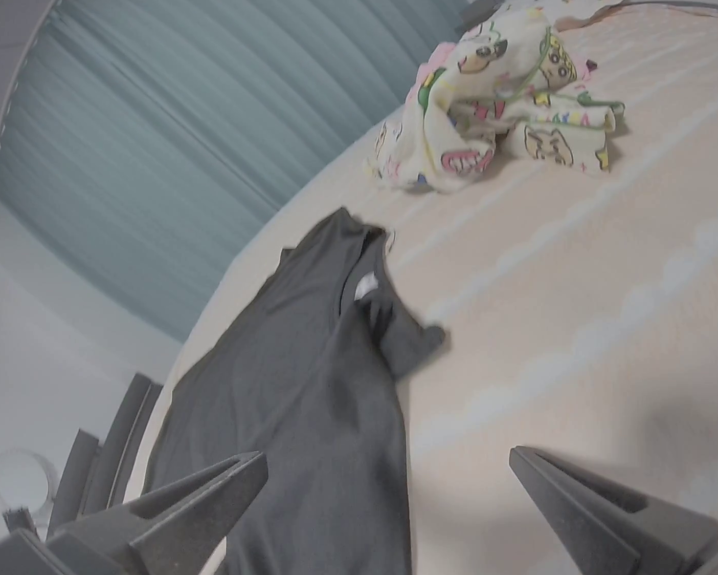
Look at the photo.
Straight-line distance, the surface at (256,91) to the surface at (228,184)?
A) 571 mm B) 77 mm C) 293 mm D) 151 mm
A) 571 mm
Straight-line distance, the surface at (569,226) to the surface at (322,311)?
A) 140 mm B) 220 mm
B) 220 mm
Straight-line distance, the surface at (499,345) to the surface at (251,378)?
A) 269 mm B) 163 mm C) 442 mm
A) 269 mm
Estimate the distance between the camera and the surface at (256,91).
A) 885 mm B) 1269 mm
B) 1269 mm
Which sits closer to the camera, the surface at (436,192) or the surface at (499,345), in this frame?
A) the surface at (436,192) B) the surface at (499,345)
B) the surface at (499,345)
